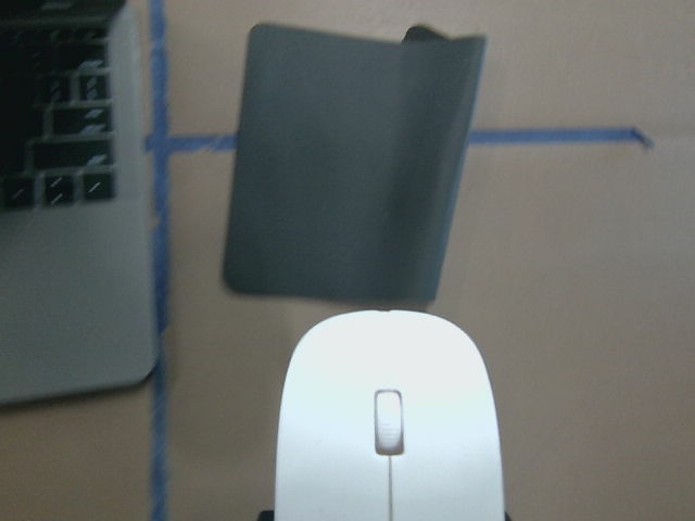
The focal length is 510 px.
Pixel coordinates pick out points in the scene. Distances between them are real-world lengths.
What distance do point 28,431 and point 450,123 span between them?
292mm

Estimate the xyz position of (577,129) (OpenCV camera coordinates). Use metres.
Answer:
(0.151, -0.088, 0.333)

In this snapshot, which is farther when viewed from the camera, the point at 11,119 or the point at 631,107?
the point at 631,107

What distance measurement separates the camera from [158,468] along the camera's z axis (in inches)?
10.45

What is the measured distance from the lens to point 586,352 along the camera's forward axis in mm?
319

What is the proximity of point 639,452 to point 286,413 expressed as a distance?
0.299 meters

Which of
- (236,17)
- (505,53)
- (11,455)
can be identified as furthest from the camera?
(505,53)

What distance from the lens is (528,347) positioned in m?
0.311

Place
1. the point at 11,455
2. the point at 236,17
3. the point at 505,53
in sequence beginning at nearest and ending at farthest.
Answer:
1. the point at 11,455
2. the point at 236,17
3. the point at 505,53

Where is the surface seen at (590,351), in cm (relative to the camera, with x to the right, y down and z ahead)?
(15.3, 5.5, 31.9)

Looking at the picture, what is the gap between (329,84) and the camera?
0.309 meters

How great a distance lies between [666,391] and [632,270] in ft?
0.266

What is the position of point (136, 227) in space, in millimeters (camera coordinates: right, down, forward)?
(-116, -20, 277)

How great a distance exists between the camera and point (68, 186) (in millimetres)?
270

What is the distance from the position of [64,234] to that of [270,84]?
0.144 m

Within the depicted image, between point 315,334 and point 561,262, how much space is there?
244 millimetres

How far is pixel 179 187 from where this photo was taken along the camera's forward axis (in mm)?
287

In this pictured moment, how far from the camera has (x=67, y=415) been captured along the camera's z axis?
0.856 feet

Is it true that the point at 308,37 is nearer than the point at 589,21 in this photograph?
Yes

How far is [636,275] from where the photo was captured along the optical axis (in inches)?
12.98

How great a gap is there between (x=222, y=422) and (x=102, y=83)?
0.199 meters

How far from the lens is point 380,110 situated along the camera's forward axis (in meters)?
0.311

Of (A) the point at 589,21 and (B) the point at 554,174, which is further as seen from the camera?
(A) the point at 589,21
